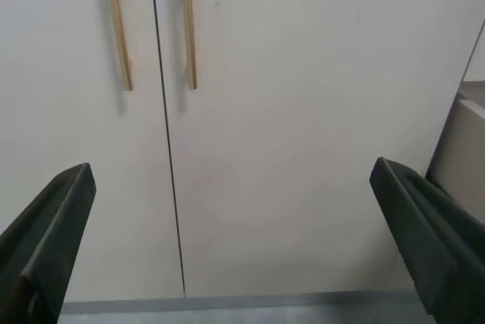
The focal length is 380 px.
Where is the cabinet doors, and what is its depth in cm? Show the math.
Position in the image: (276, 150)
Edges: (171, 137), (438, 137)
Size in pixels = 438 - 171 = 267 px
Actual size: about 39.9 cm
Depth = focal length * actual size / size in pixels = 380 * 39.9 / 267 = 56.8 cm
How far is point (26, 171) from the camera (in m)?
0.56
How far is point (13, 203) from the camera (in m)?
0.60
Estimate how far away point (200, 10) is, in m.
0.43
